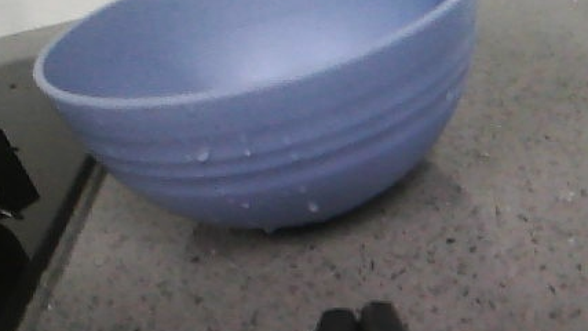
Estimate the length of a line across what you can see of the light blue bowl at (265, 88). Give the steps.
Actual span ≈ 12.1 cm
Edges: (74, 132), (473, 46)
Apparent span = √((473 − 74)² + (132 − 46)²) = 408 px
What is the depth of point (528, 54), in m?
0.327
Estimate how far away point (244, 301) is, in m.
0.212
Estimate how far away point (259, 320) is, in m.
0.202
